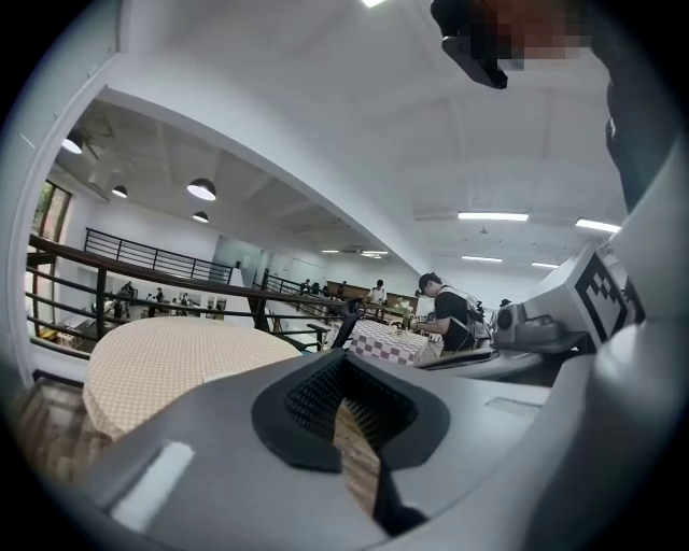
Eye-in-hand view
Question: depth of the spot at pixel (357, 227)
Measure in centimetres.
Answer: 265.7

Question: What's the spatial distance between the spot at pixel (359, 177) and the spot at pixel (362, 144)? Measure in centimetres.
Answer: 68.9

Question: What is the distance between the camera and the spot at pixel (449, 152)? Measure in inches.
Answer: 86.0

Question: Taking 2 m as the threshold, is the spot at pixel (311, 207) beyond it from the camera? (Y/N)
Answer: Y

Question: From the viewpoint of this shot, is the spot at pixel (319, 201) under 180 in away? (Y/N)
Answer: Y

